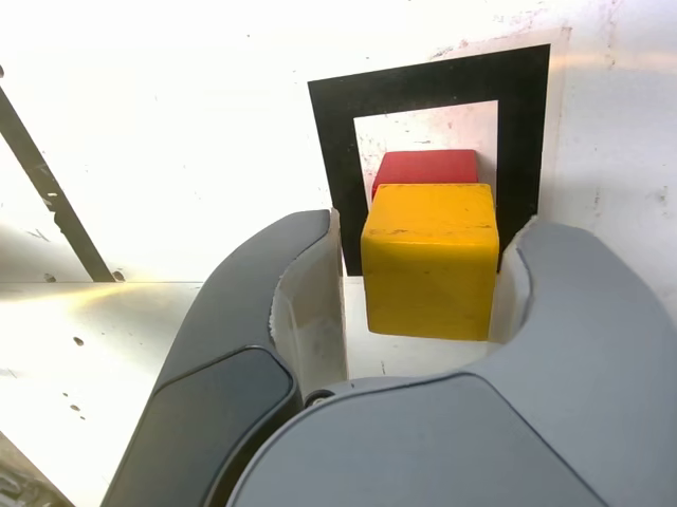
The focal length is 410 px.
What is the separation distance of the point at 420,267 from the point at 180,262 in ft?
0.611

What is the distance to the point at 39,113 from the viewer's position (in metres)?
0.225

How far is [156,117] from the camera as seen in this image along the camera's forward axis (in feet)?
0.687

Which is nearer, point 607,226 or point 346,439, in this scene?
point 346,439

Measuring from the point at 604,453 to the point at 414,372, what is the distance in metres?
0.225

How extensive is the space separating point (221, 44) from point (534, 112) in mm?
137

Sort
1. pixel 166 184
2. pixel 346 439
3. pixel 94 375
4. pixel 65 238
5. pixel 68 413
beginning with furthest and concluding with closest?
pixel 68 413, pixel 94 375, pixel 65 238, pixel 166 184, pixel 346 439

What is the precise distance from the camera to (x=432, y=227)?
125mm

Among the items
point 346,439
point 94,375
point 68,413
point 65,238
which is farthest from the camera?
point 68,413

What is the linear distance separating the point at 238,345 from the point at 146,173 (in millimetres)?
188

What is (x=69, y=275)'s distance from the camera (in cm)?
29.7

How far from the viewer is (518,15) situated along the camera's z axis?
0.496 feet

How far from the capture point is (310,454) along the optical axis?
55 mm

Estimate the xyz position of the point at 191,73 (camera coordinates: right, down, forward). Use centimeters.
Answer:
(-6.7, -8.5, 19.2)

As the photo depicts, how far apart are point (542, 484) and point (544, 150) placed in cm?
15.9

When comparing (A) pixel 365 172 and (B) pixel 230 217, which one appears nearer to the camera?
(A) pixel 365 172

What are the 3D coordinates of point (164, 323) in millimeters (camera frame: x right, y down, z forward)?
(-125, 51, 301)

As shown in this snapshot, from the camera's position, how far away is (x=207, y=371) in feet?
0.237

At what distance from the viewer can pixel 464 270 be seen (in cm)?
12.0

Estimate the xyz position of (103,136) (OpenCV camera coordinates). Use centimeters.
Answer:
(-12.7, -6.4, 22.3)

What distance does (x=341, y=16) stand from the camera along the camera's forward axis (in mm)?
165

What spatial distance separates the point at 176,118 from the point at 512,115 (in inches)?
6.25
